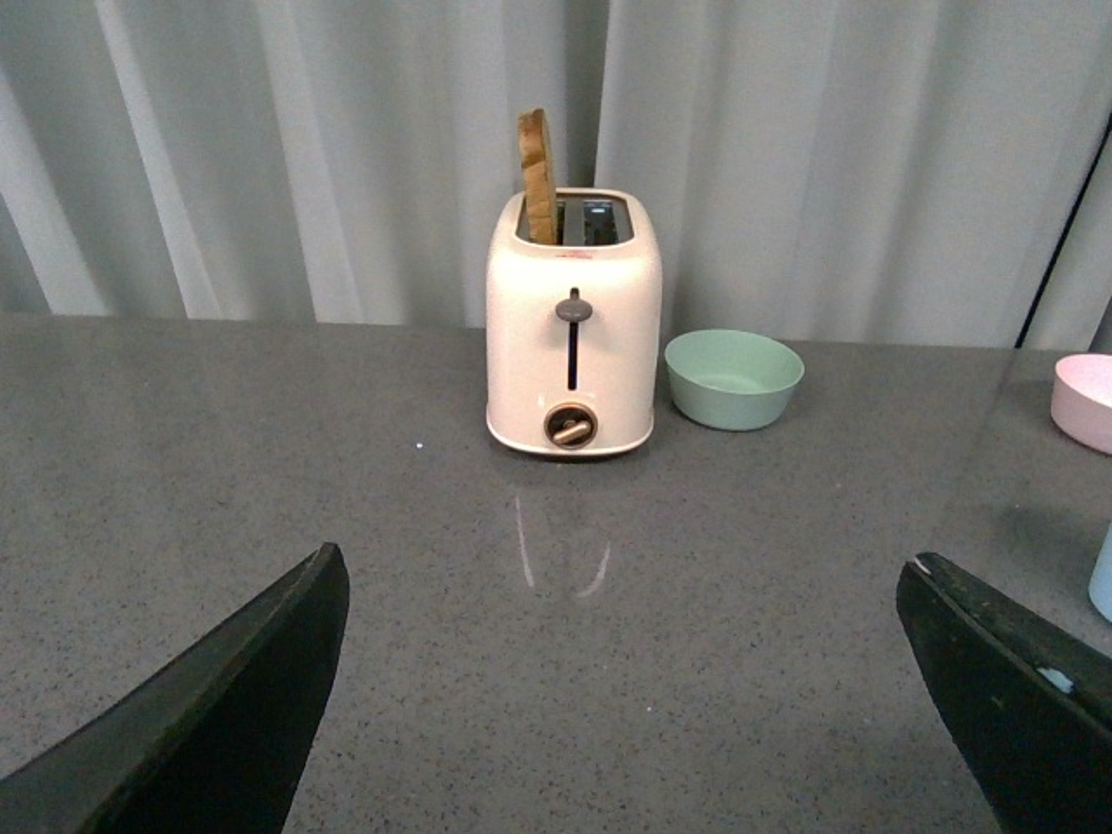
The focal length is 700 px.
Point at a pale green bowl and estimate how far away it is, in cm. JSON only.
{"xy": [723, 398], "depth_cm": 56.7}
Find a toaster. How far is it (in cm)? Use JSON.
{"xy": [574, 308], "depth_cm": 45.4}
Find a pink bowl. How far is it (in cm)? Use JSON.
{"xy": [1083, 377], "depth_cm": 63.1}
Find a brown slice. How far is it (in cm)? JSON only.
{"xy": [539, 169], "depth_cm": 49.9}
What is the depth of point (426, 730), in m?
0.348
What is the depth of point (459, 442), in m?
0.577
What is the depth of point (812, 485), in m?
0.532
